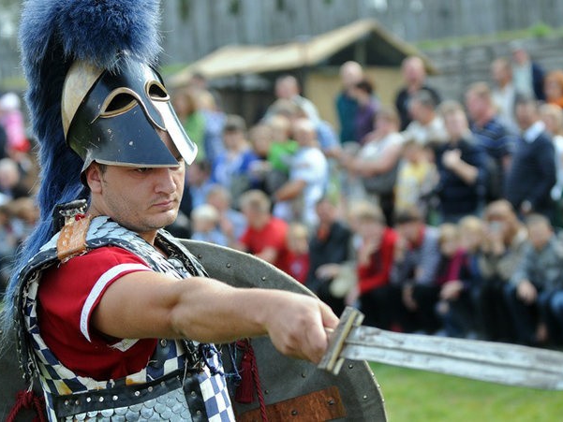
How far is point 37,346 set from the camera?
6.29 m

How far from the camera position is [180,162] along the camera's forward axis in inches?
253

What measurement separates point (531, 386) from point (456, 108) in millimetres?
13522

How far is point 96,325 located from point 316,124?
52.6 feet

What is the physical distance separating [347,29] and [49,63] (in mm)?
22566

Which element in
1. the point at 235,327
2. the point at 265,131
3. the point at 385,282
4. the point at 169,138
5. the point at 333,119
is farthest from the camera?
the point at 333,119

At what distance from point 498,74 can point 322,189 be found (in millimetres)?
1974

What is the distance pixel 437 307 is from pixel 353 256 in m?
1.66

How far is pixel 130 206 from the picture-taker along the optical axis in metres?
6.31

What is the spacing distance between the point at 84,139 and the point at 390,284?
1115 cm

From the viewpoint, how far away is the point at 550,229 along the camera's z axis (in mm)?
15653

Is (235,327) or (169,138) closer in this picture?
(235,327)

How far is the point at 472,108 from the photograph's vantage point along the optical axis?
1824cm

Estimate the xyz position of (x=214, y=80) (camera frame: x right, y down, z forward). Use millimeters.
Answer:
(-948, -1831, 31701)

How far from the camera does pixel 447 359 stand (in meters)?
4.37

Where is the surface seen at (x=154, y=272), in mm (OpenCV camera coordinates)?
(-318, 154, 5624)

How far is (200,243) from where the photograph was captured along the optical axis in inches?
297

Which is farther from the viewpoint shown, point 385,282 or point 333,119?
point 333,119

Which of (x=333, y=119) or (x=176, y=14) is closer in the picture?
(x=333, y=119)

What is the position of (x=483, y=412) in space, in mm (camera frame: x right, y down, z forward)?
(1226, 1220, 13659)

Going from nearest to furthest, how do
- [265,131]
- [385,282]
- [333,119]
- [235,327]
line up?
[235,327] < [385,282] < [265,131] < [333,119]

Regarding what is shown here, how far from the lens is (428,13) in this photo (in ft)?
102

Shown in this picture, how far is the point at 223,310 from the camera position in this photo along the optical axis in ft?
16.8
